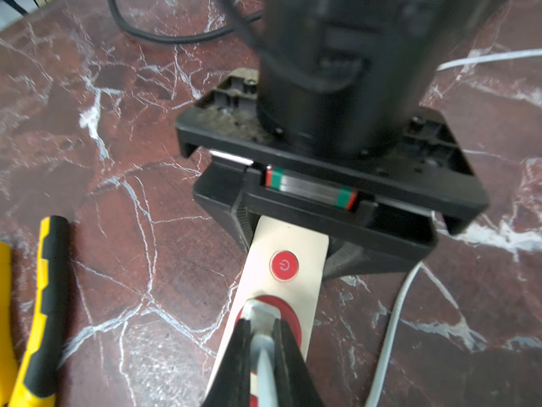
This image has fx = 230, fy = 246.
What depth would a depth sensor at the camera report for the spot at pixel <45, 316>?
14.4 cm
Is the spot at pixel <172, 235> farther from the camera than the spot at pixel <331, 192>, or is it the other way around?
The spot at pixel <172, 235>
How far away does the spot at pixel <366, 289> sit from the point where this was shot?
15.8 cm
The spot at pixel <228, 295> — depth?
16.0 cm
